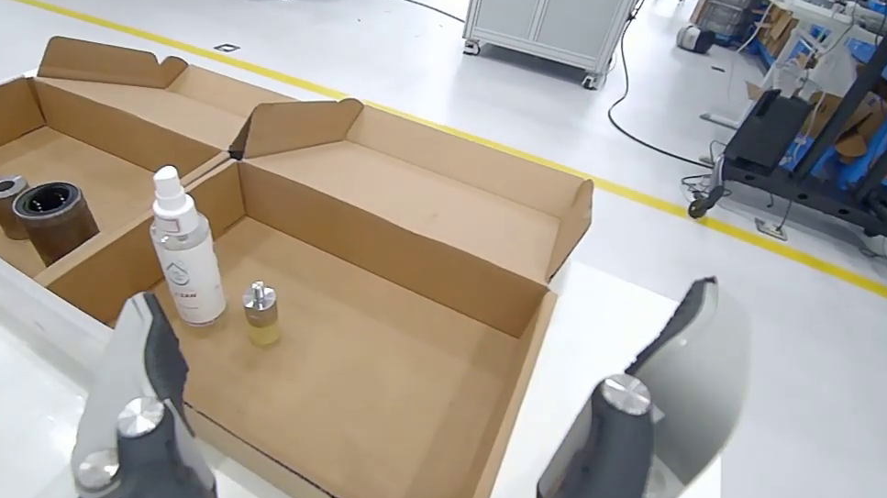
### For the quickest grab of the small metal-capped fitting at [260, 315], should the gripper parked at the right or left edge of the picture be used?
a: left
b: right
a

### If the small metal-capped fitting at [260, 315] slid sideways at a constant speed, which way, right or left, would get it out of the photo later?
a: left
b: right
b

